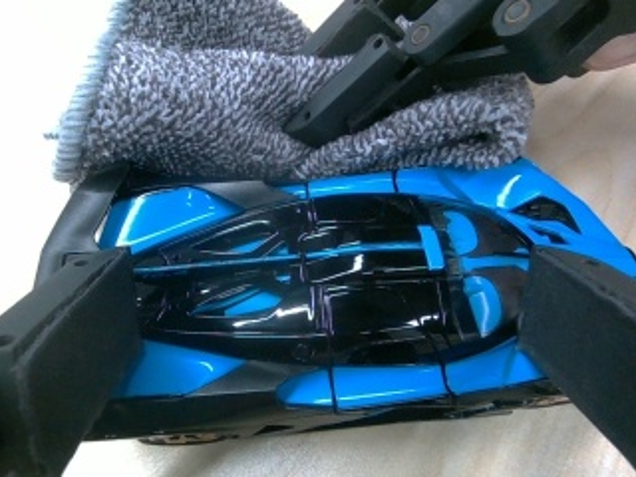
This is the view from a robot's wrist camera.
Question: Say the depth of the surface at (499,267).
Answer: 10.6 centimetres

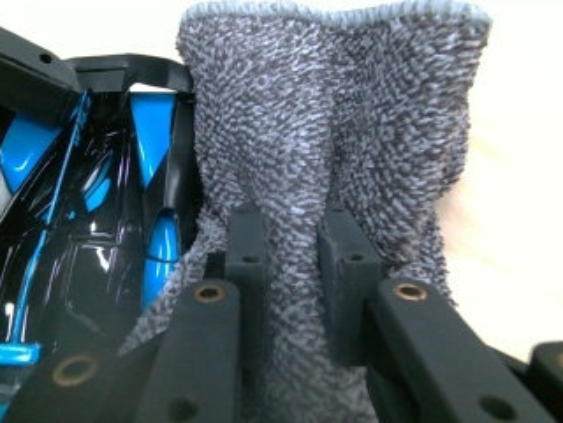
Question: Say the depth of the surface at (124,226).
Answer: 9.6 centimetres

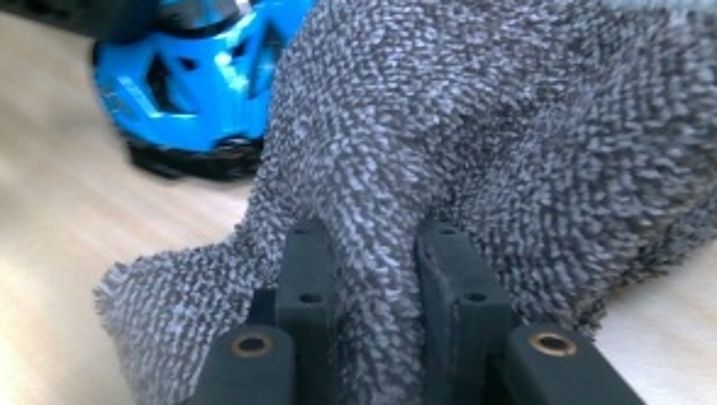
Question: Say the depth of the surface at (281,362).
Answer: 6.2 centimetres

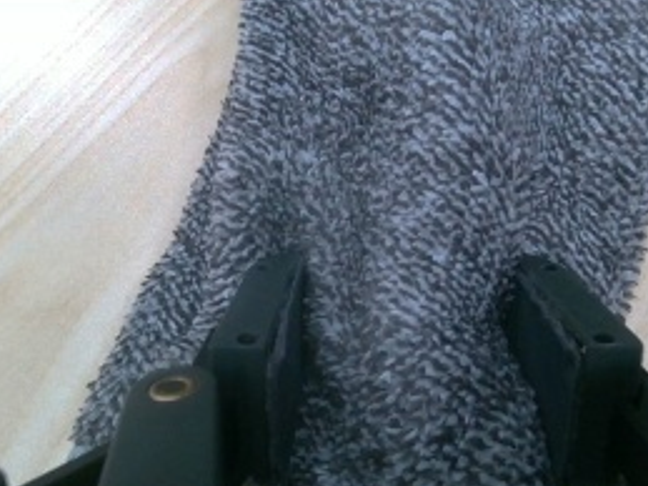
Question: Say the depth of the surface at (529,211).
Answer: 10.3 centimetres

